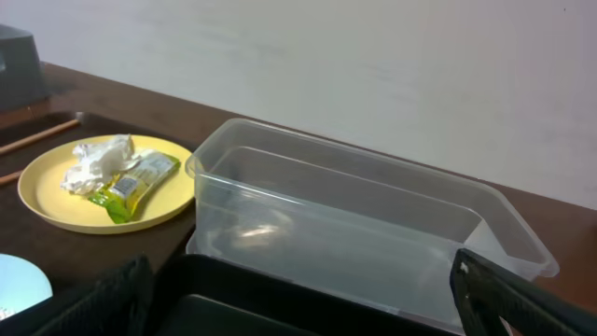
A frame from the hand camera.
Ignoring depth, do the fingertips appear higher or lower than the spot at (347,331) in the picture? Higher.
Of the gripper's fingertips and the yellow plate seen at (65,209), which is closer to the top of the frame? The yellow plate seen at (65,209).
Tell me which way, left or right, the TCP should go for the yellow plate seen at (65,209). left
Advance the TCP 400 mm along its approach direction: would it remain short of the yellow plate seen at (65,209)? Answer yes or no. No.
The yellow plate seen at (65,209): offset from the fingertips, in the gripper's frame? Left by 236 mm, down by 96 mm and forward by 187 mm.
